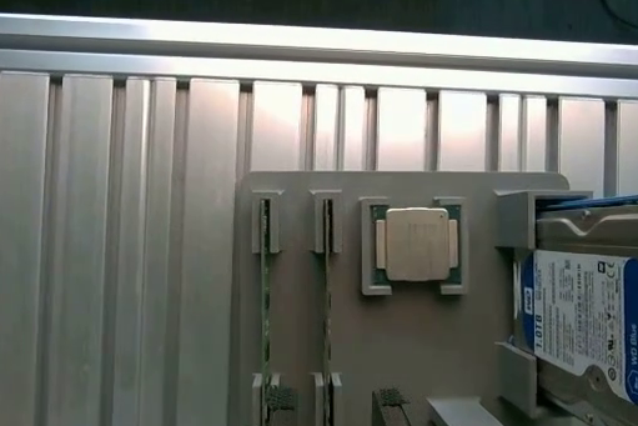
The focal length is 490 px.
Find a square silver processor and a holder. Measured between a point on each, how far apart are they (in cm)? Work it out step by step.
Square silver processor: at (417, 245), depth ~ 29.2 cm
Holder: at (412, 339), depth ~ 30.4 cm
Offset across the image ~ 5.9 cm
Depth offset = 30.4 - 29.2 = 1.2 cm
Straight-line distance = sqrt(offset across the image**2 + depth offset**2) = sqrt(5.9**2 + 1.2**2) = 6.0 cm
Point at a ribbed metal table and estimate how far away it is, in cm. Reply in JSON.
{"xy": [99, 289], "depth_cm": 30.4}
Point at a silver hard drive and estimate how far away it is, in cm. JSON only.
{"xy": [592, 314], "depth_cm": 22.3}
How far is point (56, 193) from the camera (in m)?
0.305
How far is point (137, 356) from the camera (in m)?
0.304
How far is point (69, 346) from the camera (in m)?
0.302
